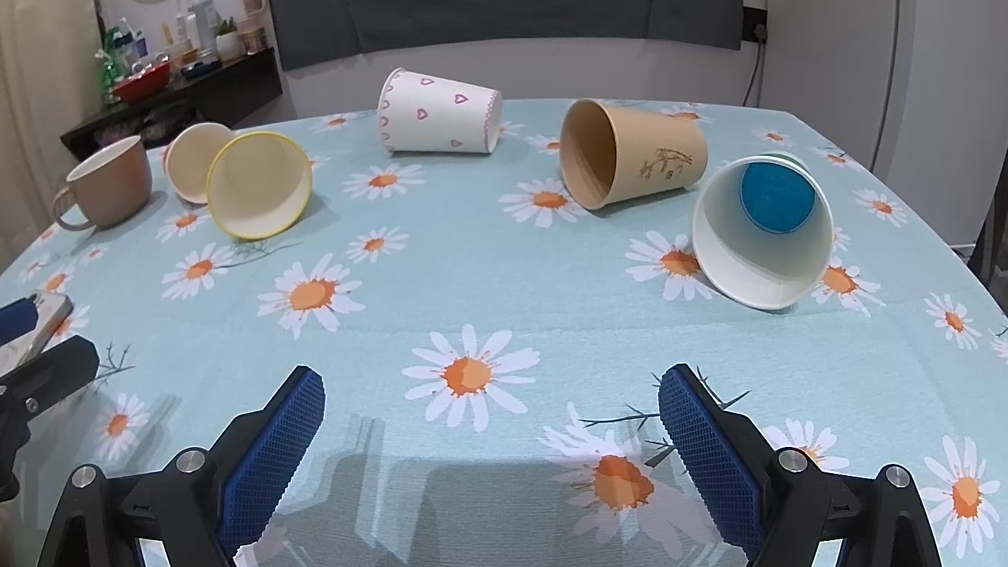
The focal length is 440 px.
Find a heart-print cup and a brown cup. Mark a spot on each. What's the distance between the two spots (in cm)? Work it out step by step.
Heart-print cup: at (437, 111), depth ≈ 33.3 cm
Brown cup: at (628, 162), depth ≈ 23.9 cm
Offset across the image ≈ 13.5 cm
Depth offset = 33.3 - 23.9 = 9.4 cm
Total distance = sqrt(offset across the image^2 + depth offset^2) = sqrt(13.5^2 + 9.4^2) = 16.5 cm
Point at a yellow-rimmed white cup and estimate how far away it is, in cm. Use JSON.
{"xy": [259, 184], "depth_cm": 27.8}
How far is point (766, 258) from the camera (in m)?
0.22
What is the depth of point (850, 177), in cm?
30.8
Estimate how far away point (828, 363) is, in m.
0.15
